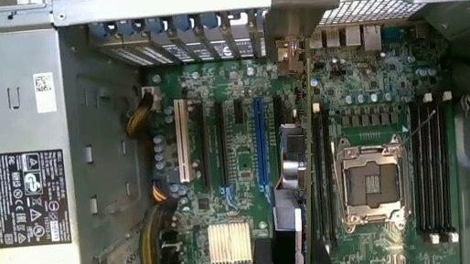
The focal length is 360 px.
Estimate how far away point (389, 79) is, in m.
0.379
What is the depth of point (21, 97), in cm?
23.9
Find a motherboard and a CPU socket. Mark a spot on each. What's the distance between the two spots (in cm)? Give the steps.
Motherboard: pixel (382, 208), depth ≈ 38.4 cm
CPU socket: pixel (371, 172), depth ≈ 38.2 cm
Offset in the image plane ≈ 4.1 cm
Depth offset = 38.4 - 38.2 = 0.2 cm
Total distance = sqrt(offset in the image plane^2 + depth offset^2) = sqrt(4.1^2 + 0.2^2) = 4.1 cm
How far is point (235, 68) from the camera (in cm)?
38.0
